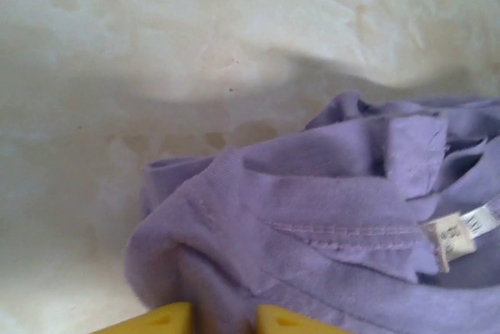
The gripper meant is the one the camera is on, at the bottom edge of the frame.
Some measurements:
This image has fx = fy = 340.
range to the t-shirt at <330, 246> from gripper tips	4cm
